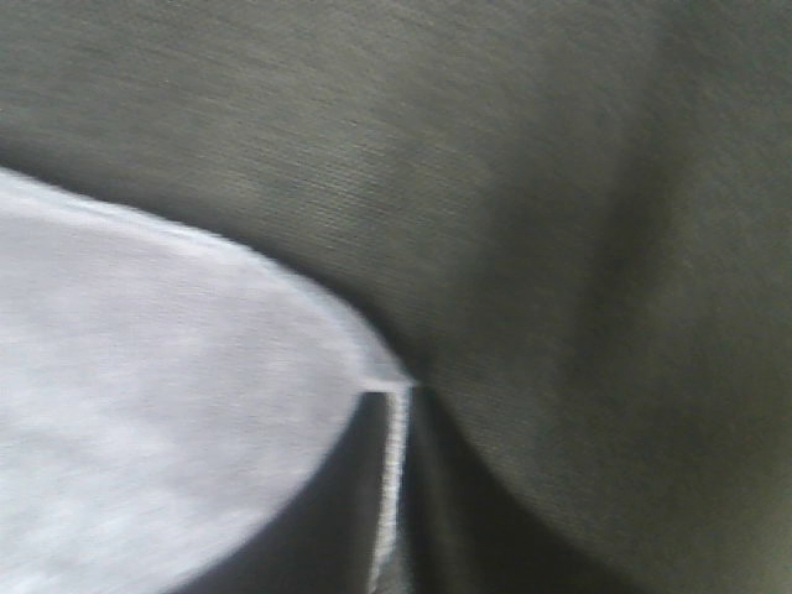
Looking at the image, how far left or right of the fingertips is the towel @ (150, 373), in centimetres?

left: 6.3

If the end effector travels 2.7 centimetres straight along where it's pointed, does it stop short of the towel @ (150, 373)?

yep

